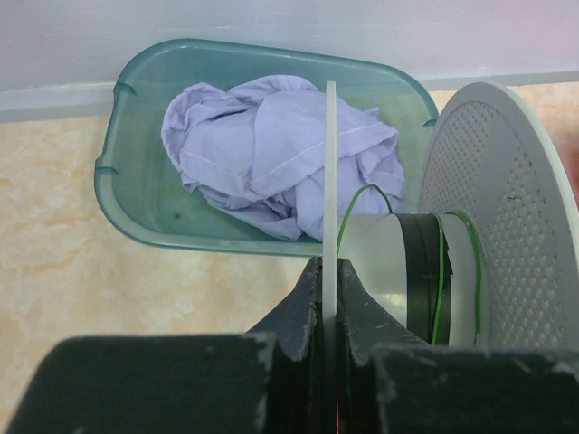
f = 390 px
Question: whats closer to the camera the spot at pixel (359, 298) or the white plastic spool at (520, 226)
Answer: the spot at pixel (359, 298)

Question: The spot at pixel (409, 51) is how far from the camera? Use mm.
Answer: 549 millimetres or so.

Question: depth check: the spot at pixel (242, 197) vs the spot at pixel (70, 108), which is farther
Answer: The spot at pixel (70, 108) is further away.

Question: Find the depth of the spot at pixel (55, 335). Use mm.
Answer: Looks like 420 millimetres.

